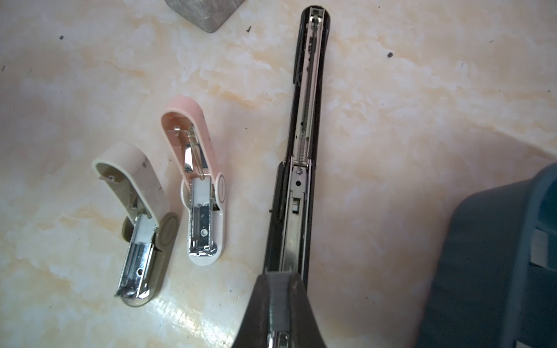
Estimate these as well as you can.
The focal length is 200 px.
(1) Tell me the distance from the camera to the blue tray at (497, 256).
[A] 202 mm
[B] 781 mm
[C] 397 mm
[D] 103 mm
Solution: D
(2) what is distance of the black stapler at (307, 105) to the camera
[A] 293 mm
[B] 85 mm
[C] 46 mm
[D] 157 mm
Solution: D
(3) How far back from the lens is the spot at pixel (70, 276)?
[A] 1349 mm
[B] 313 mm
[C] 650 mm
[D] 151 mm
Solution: D
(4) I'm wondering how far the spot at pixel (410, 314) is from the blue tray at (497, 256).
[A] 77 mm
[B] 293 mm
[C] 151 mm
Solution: A
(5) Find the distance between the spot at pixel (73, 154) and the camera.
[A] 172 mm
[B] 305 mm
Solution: A
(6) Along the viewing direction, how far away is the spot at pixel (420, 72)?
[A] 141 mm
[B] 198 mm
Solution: B
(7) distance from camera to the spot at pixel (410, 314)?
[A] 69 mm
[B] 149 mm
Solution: B
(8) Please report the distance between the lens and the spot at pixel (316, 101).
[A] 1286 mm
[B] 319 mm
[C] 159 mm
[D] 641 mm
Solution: C
